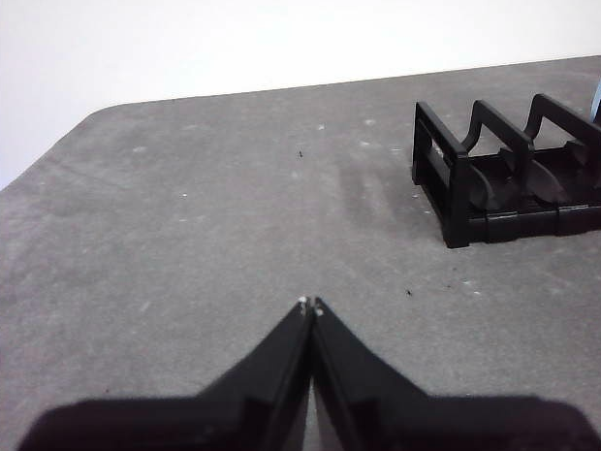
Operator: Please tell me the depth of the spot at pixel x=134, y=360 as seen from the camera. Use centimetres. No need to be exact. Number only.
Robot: 28
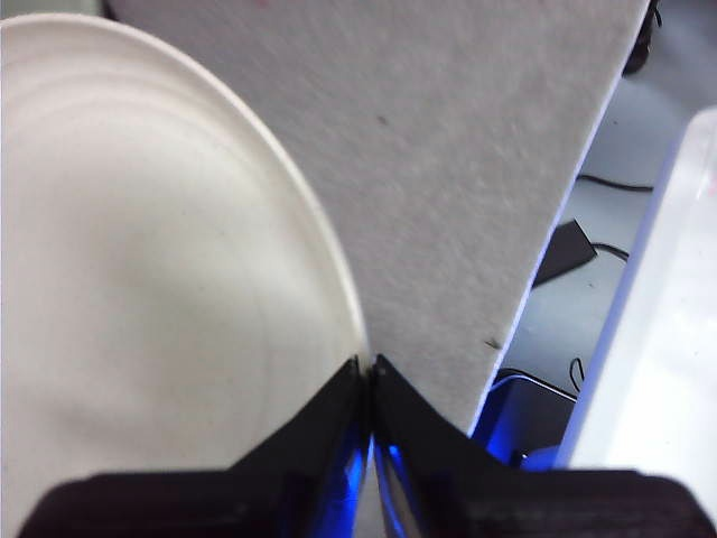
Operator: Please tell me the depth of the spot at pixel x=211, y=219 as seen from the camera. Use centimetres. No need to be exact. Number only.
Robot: 16
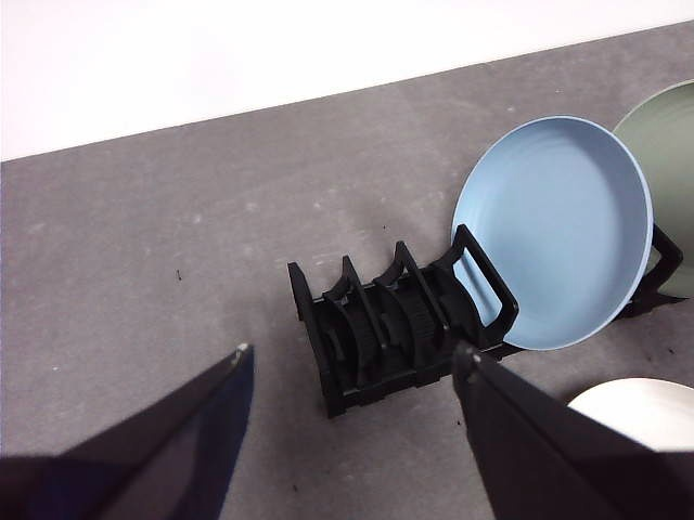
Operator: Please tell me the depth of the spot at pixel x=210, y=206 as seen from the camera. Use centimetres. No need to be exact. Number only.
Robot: 62
